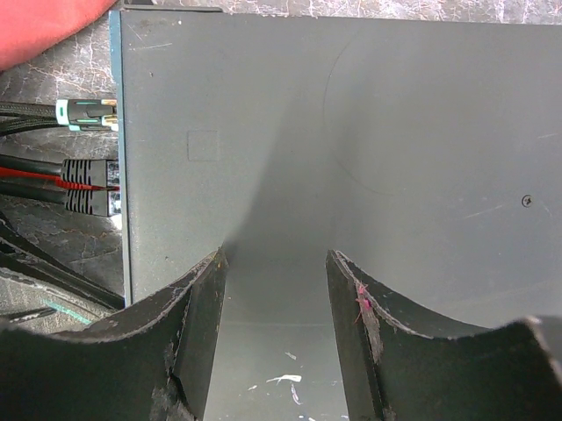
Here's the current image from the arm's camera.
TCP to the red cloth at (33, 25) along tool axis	9.9 centimetres
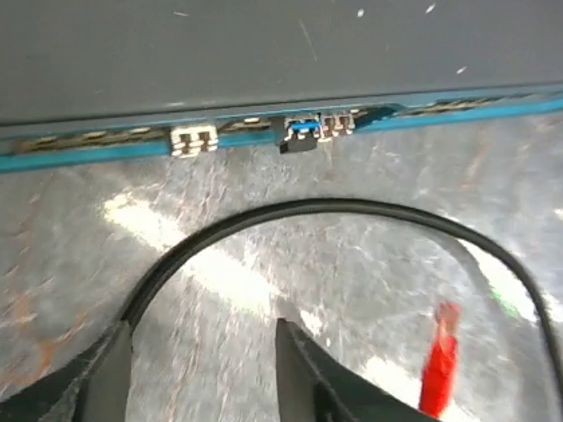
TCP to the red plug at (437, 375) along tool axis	0.7 centimetres
